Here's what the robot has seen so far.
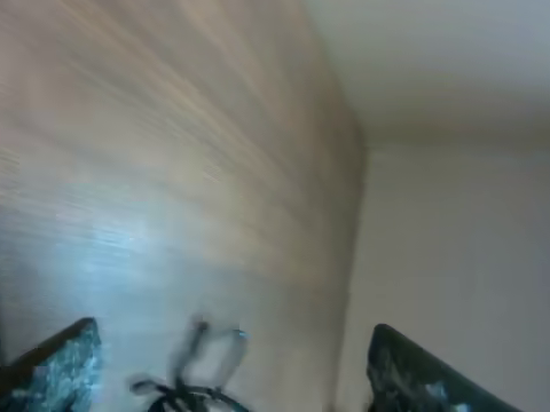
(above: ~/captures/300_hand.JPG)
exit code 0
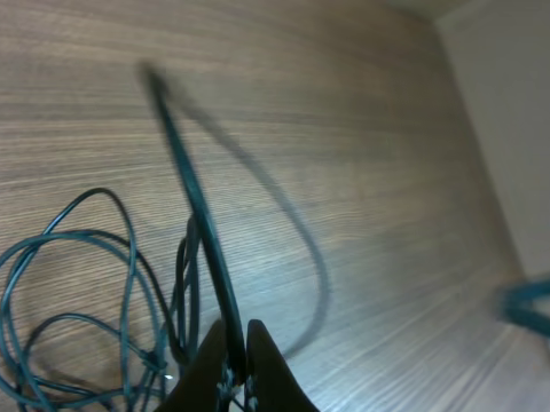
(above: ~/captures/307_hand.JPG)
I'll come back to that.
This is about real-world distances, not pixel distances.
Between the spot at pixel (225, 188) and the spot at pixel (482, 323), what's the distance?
Around 51.2 cm.

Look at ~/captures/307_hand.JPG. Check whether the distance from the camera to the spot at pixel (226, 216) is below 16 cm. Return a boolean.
false

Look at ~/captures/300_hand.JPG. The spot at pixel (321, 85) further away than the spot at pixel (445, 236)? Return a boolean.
false

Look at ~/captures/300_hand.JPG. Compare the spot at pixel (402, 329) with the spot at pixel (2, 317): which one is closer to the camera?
The closer one is the spot at pixel (2, 317).

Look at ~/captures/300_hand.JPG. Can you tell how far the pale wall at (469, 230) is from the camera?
Somewhere near 93.1 cm.

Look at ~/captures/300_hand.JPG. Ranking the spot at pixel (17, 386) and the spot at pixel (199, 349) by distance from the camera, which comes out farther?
The spot at pixel (199, 349) is deeper.

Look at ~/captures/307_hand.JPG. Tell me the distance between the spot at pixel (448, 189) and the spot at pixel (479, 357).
Somewhere around 27.0 cm.

